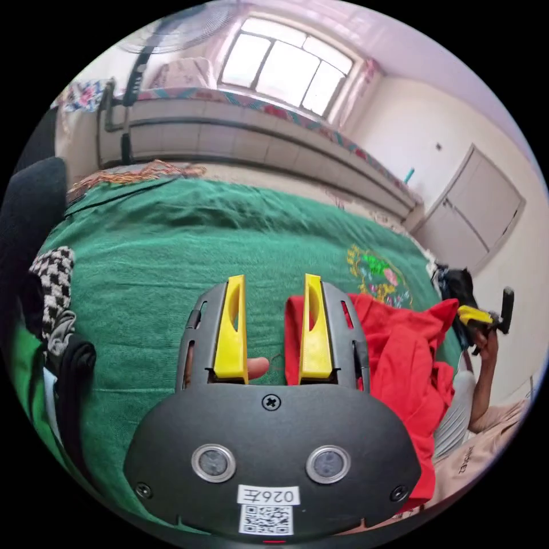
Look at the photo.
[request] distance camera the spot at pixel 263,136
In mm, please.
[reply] 1002
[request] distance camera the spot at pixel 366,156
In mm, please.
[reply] 1314
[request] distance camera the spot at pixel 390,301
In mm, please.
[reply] 463
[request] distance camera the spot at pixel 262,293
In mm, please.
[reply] 314
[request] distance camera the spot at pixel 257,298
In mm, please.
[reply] 302
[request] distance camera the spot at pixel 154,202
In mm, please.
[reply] 346
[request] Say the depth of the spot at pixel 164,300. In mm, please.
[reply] 237
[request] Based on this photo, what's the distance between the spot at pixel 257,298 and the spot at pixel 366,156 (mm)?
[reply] 2027
